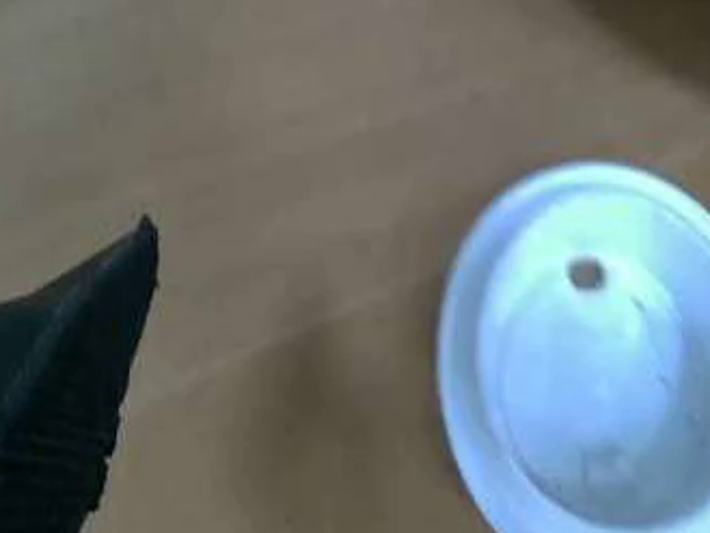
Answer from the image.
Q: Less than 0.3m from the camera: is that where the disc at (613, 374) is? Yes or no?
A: yes
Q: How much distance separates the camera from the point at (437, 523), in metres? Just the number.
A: 0.206
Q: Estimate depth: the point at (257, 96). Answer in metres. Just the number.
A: 0.266
